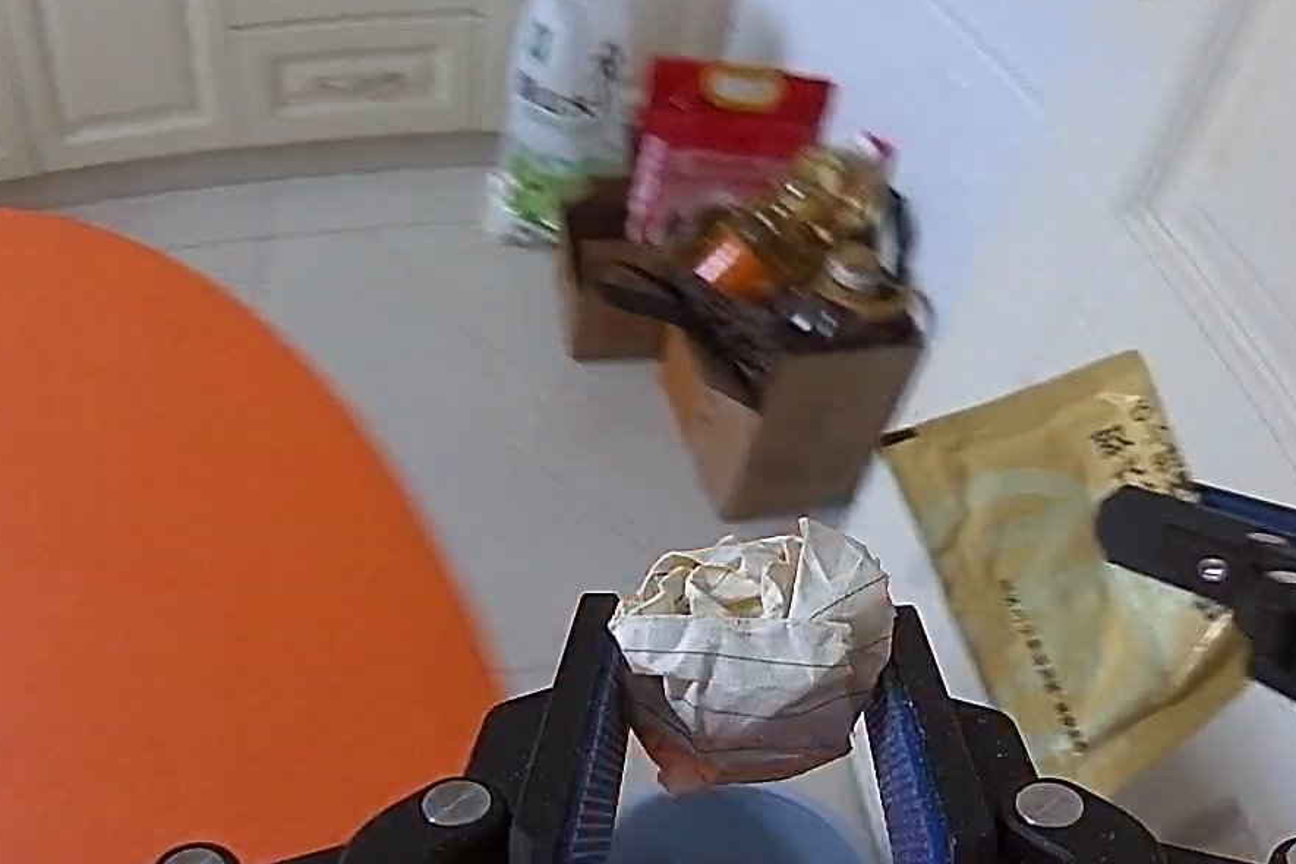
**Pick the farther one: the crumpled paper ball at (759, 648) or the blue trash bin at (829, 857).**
The blue trash bin.

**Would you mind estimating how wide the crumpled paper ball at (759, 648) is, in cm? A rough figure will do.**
3 cm.

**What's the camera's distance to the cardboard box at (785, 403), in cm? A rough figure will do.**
96 cm.

